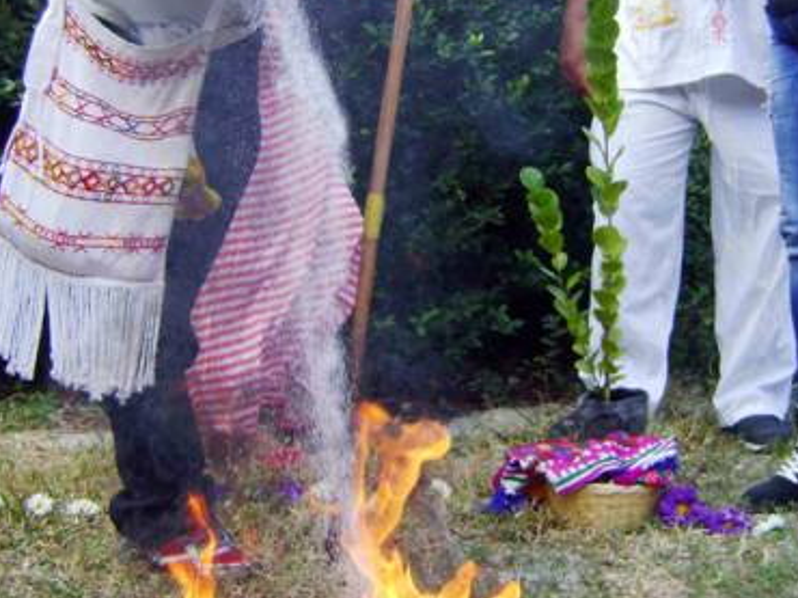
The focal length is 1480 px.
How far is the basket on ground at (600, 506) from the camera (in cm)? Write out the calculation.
Edges: (542, 504), (656, 504)
Real size: about 30.3 cm
Size in pixels = 656 - 542 = 114 px
Distance = focal length * real size / size in pixels = 1480 * 30.3 / 114 = 393.4 cm
